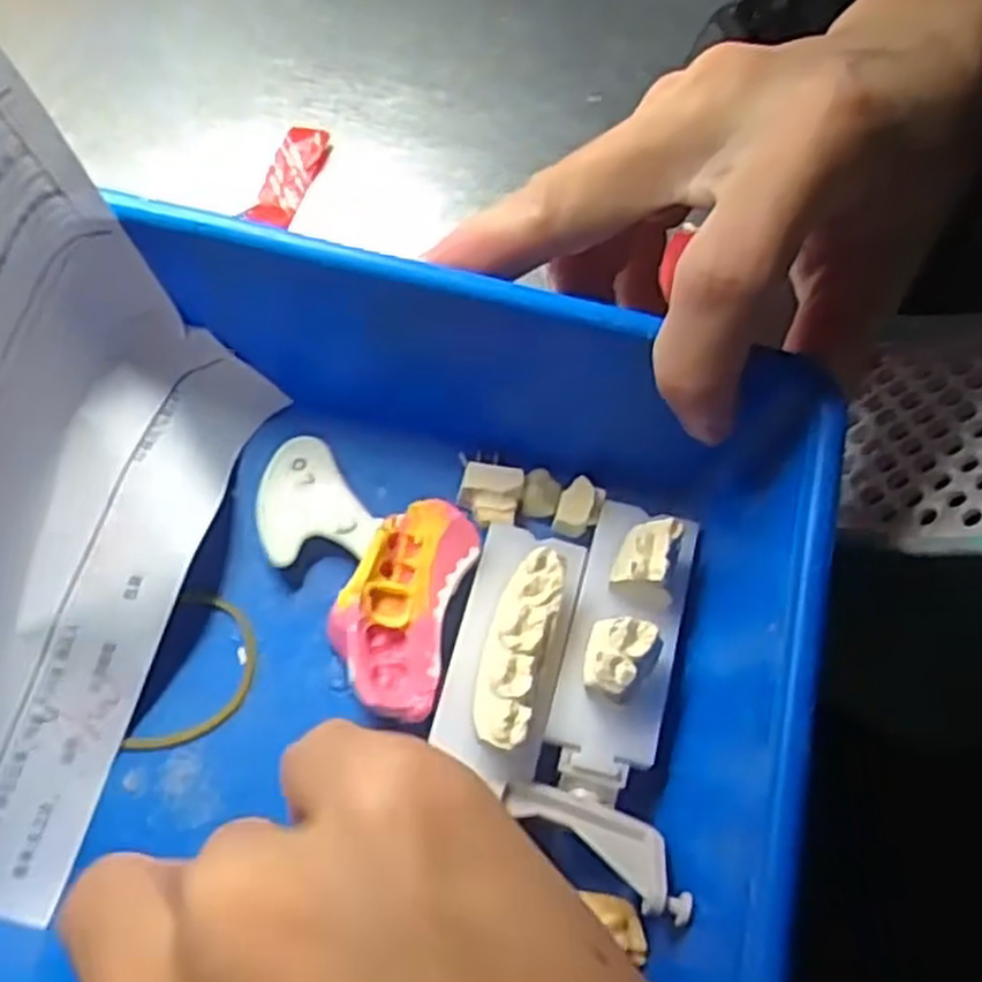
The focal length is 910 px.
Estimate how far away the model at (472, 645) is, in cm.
20.8
